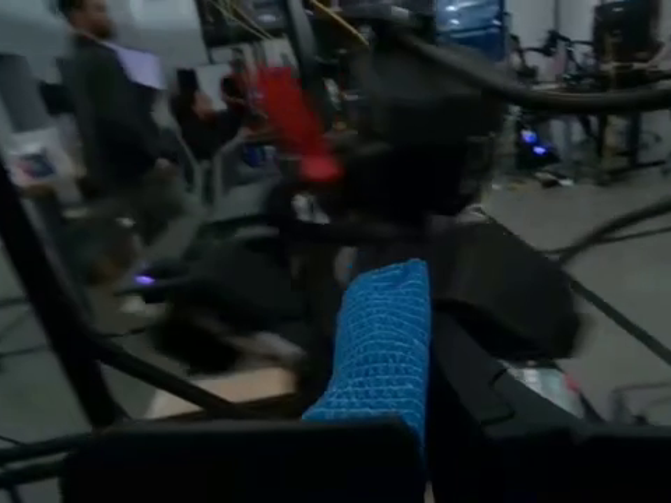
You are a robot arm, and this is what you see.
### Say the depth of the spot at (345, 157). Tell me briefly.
0.20 metres or so.

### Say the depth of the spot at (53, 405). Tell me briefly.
2.39 metres or so.

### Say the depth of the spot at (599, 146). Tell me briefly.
4.15 metres or so.

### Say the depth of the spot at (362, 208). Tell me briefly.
0.22 metres or so.

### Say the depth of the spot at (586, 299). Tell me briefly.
2.35 metres or so.

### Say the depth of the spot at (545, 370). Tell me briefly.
0.70 metres or so.

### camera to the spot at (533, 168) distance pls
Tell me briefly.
4.57 metres.

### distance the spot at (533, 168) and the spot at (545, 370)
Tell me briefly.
Roughly 4.37 metres in a straight line.

